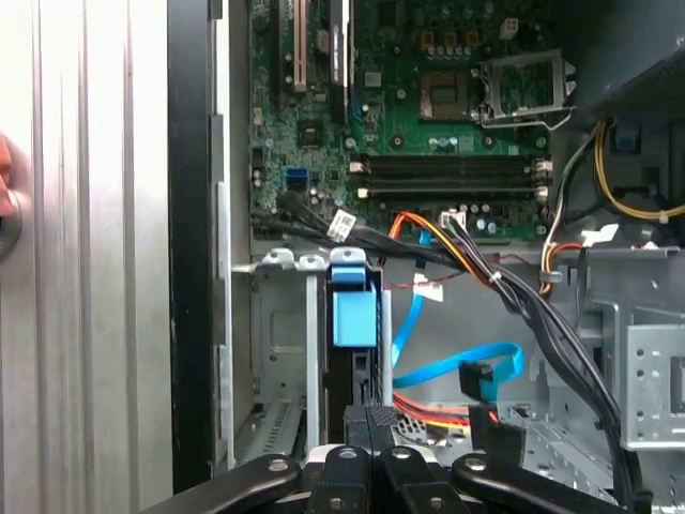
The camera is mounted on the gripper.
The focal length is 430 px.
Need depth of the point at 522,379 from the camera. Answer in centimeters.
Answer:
~36.9 centimeters
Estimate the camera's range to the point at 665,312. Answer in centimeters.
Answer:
~22.4 centimeters
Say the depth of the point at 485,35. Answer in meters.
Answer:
~0.344 meters
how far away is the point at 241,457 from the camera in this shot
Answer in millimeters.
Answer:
~250 millimeters
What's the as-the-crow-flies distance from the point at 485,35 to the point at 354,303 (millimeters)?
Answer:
~270 millimeters
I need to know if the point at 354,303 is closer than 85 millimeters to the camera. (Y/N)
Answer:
N
